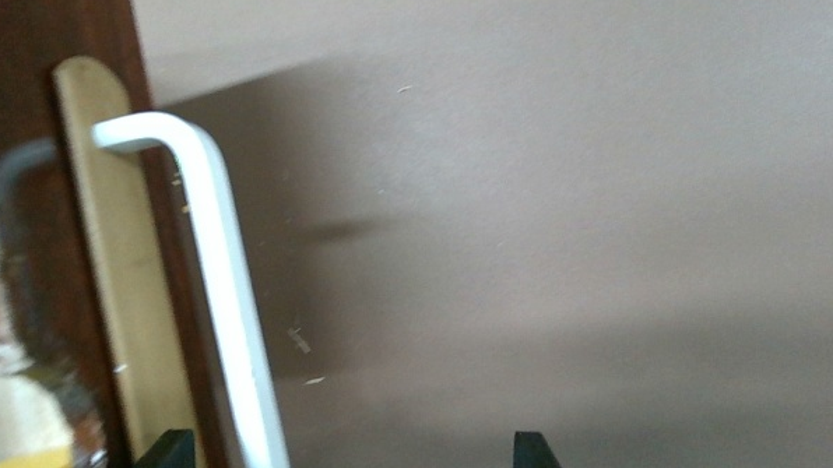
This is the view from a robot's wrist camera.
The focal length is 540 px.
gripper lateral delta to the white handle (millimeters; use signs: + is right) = -62
